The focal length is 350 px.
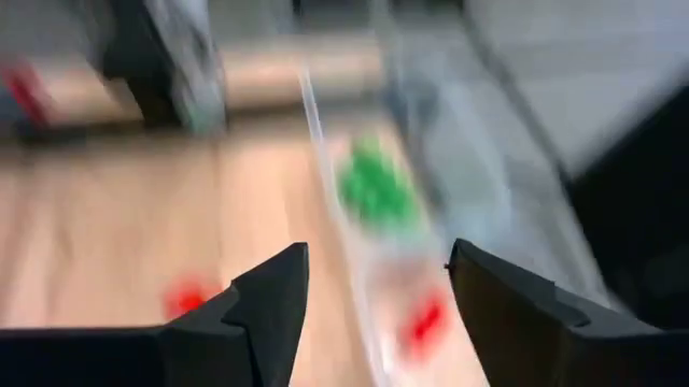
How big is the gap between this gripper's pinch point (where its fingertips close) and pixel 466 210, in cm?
35.6

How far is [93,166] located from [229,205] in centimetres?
20.1

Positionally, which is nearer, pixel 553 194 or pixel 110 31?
pixel 110 31

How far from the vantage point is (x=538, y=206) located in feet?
5.24

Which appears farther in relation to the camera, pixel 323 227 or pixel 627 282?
pixel 627 282

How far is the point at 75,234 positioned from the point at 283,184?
263 millimetres

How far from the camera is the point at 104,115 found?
0.51 meters

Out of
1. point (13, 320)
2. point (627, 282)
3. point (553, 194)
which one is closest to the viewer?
point (13, 320)

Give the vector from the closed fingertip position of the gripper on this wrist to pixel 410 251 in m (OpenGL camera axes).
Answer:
(0.076, -0.057, -0.353)

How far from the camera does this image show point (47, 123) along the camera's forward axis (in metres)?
0.50

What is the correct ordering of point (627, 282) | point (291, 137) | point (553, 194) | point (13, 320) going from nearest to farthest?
point (13, 320) → point (291, 137) → point (627, 282) → point (553, 194)

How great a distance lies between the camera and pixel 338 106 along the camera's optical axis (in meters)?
0.57

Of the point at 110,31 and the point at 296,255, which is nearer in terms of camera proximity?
the point at 296,255

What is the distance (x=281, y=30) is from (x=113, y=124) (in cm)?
167.7

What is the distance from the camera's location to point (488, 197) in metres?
0.41

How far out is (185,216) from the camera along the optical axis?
0.45 m

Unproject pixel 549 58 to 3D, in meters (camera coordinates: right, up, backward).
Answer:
(1.287, 0.860, -2.165)

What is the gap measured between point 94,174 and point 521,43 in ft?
8.09

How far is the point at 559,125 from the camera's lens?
1.88m

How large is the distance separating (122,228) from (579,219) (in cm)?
166.8

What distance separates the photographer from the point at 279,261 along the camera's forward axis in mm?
87

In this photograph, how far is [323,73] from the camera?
0.61 meters

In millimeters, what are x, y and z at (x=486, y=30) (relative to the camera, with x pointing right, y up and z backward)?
(912, 1066, -2232)

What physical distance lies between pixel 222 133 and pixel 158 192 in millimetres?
126

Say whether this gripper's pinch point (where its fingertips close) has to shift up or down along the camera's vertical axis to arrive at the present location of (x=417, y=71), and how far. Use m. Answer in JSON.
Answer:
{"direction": "up", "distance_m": 0.197}

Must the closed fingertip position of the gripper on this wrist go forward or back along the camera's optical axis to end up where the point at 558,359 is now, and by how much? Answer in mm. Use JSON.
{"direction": "back", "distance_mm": 52}

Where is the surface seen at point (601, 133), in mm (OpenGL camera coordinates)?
(1403, 334, -1882)
